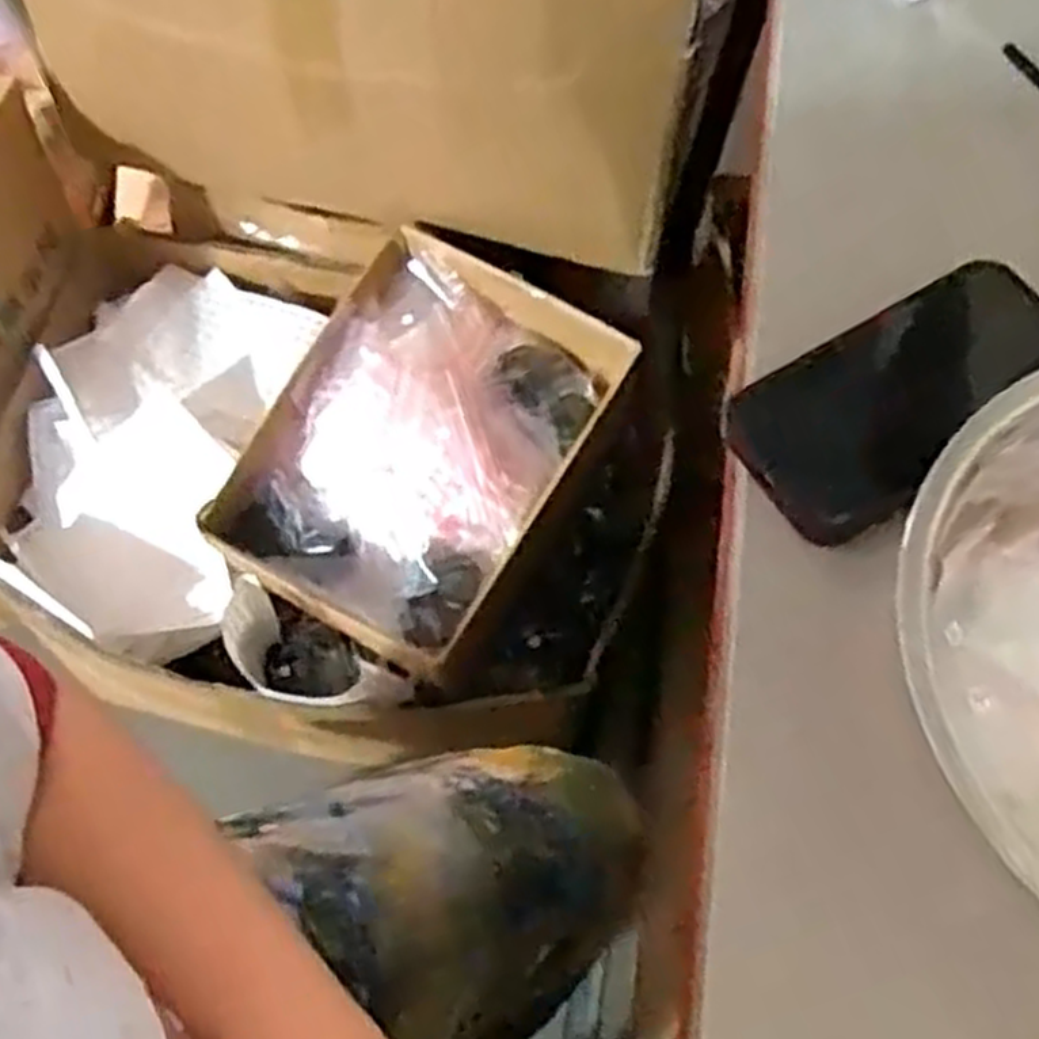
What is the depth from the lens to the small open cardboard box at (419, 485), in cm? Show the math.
Opposite edges: (534, 286), (316, 620)
Actual size parallel to the image plane ≈ 33.4 cm
Size in the image = √((534 - 316)² + (620 - 286)²) = 399 px
Focal length ≈ 1090 px
Depth = focal length · actual size / size in the image = 1090 · 33.4 / 399 = 91.2 cm
